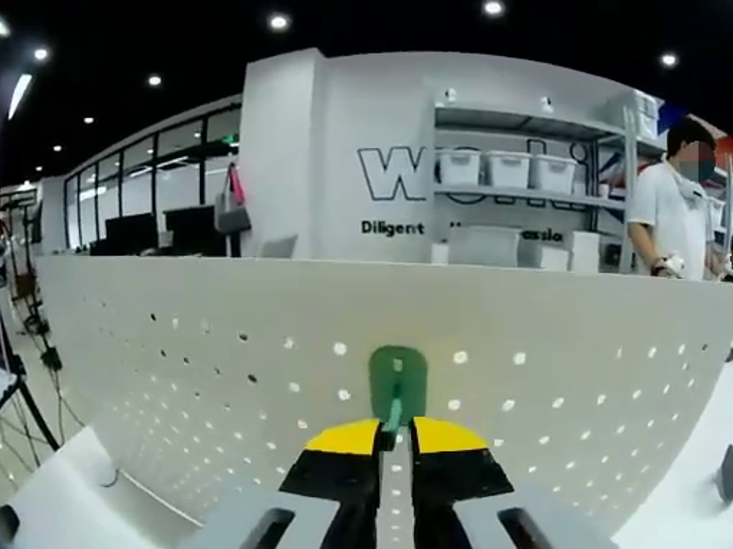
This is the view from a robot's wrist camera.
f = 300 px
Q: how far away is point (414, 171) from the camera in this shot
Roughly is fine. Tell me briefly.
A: Measured from the camera, point (414, 171) is 8 feet away.
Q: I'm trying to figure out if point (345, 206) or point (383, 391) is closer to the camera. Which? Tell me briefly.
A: Between point (345, 206) and point (383, 391), the one more in the foreground is point (383, 391).
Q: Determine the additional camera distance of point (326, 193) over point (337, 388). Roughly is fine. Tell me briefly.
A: Relative to point (337, 388), point (326, 193) is further back by 8 feet.
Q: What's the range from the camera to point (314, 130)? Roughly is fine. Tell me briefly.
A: From the viewpoint of this photo, point (314, 130) is 7 feet away.
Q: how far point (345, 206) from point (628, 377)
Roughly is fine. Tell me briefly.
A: In the real scene, point (345, 206) and point (628, 377) are separated by 8 feet, point to point.
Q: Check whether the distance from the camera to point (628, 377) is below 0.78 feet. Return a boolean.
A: true
